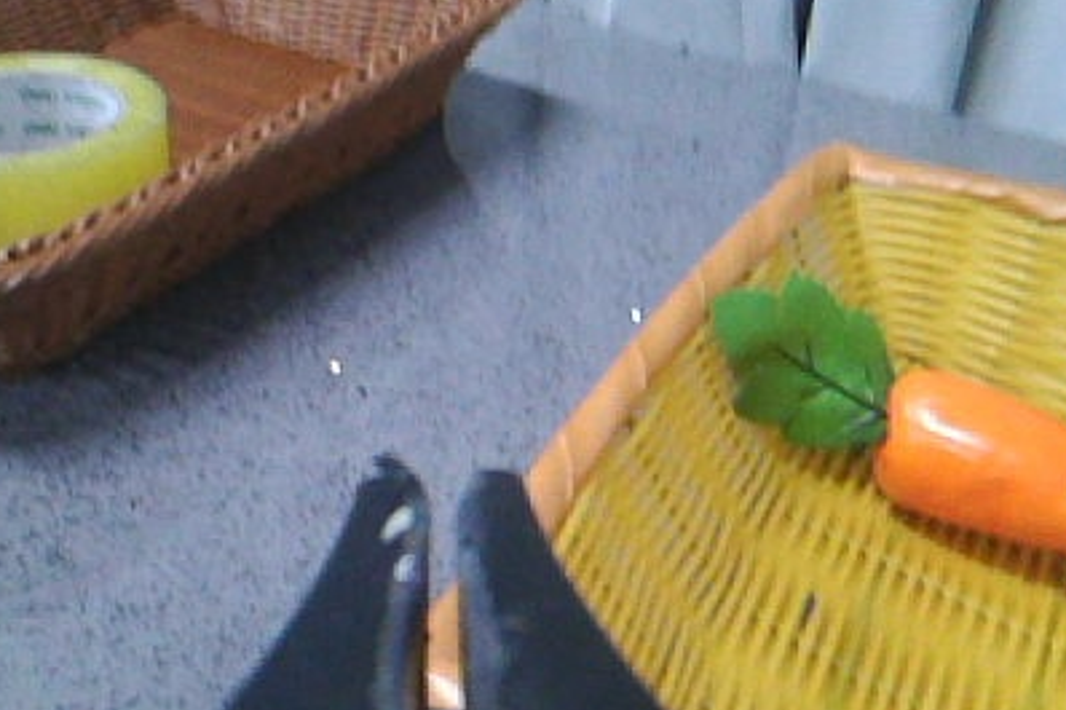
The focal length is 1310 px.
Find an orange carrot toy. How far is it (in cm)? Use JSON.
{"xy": [970, 454], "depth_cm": 35.7}
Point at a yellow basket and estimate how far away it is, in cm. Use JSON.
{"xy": [954, 705], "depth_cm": 32.1}
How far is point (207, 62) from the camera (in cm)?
65.9
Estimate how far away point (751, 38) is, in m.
0.691
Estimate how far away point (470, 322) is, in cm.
48.1
